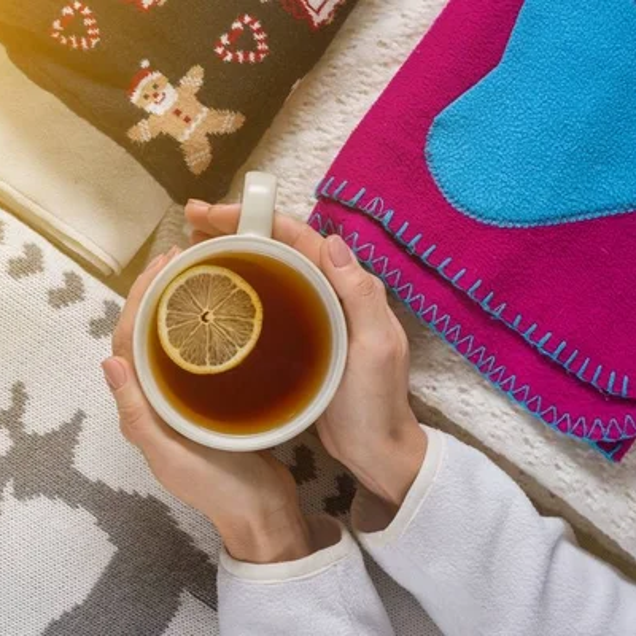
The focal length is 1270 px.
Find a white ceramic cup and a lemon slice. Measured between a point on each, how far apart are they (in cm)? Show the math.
White ceramic cup: pixel (242, 245), depth ≈ 55.9 cm
Lemon slice: pixel (209, 320), depth ≈ 56.0 cm
Difference in the image plane ≈ 3.6 cm
Depth difference = 56.0 - 55.9 = 0.1 cm
Total distance = sqrt(difference in the image plane^2 + depth difference^2) = sqrt(3.6^2 + 0.1^2) = 3.6 cm
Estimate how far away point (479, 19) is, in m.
0.62
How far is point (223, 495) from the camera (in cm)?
60.0
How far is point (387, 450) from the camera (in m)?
0.60
